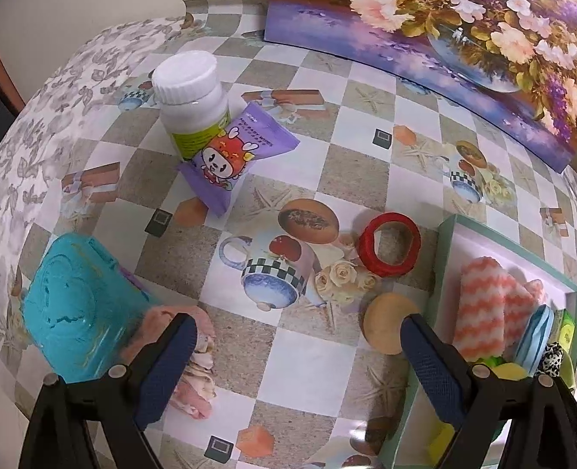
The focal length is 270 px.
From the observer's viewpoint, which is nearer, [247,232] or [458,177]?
[247,232]

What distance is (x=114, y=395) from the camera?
5.4 cm

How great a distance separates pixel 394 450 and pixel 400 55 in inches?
17.60

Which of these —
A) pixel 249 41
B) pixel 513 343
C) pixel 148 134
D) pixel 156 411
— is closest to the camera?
pixel 156 411

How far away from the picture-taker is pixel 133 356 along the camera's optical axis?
4.79 inches

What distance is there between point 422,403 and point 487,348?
0.07 meters

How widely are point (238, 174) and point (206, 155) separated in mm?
33

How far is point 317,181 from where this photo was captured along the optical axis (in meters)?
0.24

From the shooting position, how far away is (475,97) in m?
0.28

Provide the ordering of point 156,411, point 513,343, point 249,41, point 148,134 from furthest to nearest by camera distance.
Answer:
1. point 249,41
2. point 148,134
3. point 513,343
4. point 156,411

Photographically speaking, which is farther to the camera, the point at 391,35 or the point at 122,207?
the point at 391,35

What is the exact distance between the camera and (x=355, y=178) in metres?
0.24

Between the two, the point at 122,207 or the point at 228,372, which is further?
the point at 122,207

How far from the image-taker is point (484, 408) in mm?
46

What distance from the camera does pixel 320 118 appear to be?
0.27m

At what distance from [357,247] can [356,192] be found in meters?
0.05

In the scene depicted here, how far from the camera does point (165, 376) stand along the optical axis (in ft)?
0.25

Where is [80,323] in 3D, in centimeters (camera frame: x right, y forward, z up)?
(-11.3, 10.3, -4.7)

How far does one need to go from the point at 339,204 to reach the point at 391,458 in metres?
0.22

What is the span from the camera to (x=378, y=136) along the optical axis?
26.4 cm

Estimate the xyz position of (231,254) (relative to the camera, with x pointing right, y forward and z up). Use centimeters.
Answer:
(-4.7, 21.1, -1.6)

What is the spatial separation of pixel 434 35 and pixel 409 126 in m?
0.16

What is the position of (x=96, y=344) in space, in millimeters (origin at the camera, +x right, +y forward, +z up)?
(-103, 104, -57)
